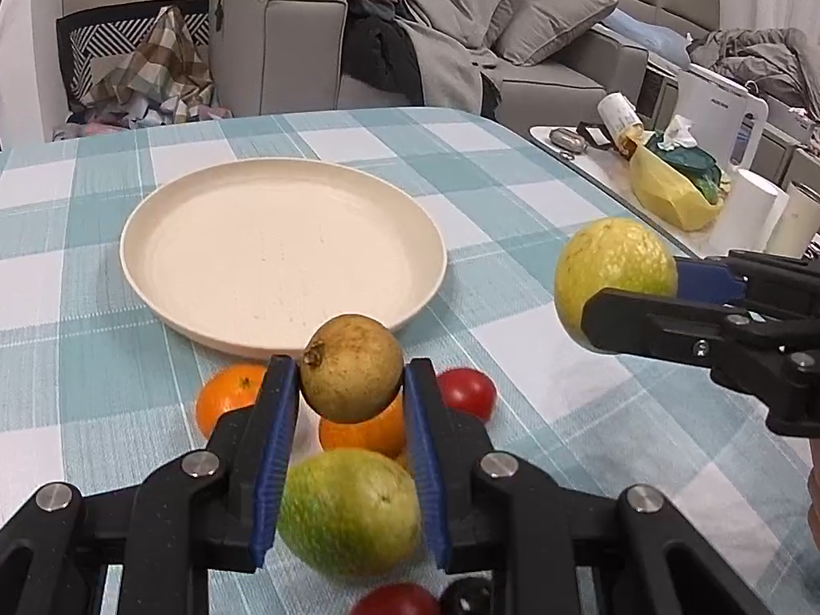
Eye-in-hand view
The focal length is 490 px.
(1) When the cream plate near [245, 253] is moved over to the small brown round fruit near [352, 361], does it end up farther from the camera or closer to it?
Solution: closer
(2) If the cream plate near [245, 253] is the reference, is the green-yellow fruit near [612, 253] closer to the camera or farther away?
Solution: closer
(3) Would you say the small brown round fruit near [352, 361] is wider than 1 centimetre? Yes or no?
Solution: yes
